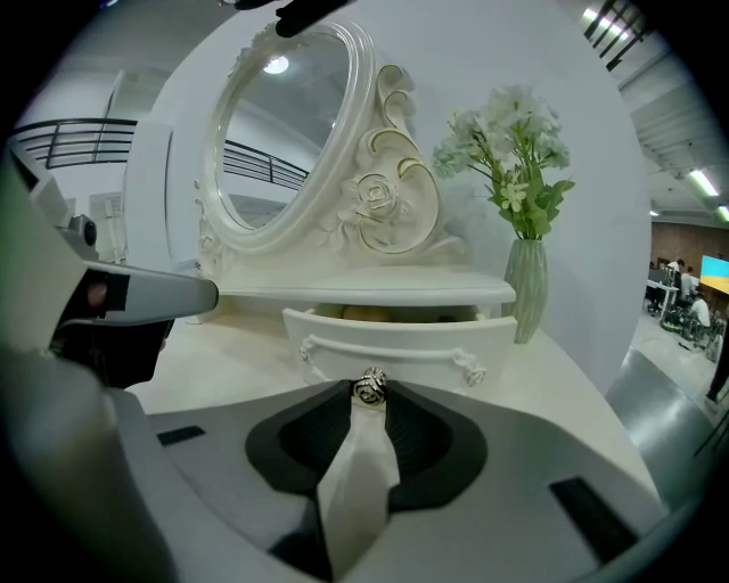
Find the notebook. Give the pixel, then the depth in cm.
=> Not in view
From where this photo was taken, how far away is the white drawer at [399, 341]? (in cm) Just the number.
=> 10.1
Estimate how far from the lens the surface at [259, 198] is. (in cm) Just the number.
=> 342.8
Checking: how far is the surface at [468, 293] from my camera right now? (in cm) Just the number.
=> 10.1
